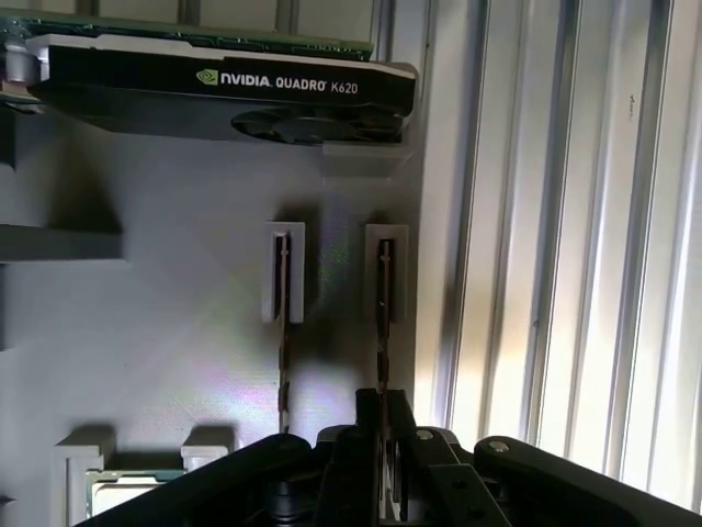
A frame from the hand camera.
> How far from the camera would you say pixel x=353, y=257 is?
17 cm
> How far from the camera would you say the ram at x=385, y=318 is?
17 cm
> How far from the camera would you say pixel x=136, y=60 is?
9 cm
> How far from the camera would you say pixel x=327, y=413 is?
17 cm
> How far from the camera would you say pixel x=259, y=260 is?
17 cm
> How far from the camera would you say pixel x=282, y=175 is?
17 cm
